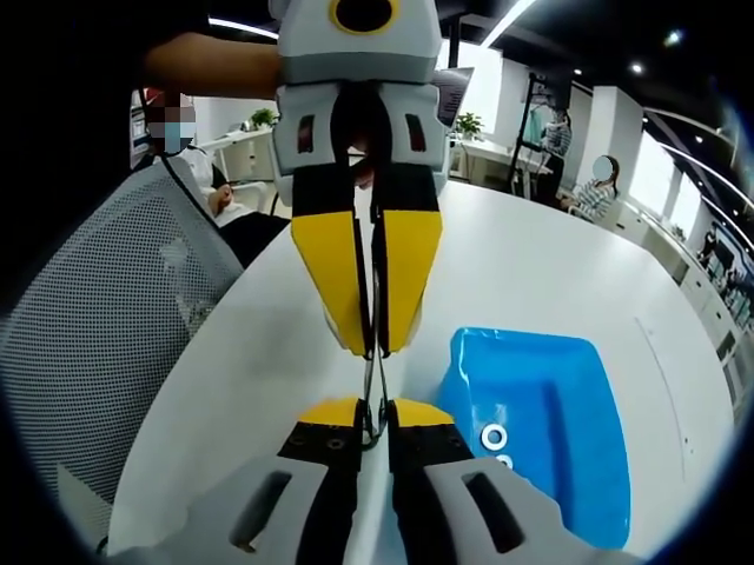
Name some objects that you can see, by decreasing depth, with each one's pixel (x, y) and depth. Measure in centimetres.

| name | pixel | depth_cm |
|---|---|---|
| green potted plant | [262, 118] | 266.1 |
| white desk | [478, 167] | 241.5 |
| green potted plant | [468, 125] | 236.2 |

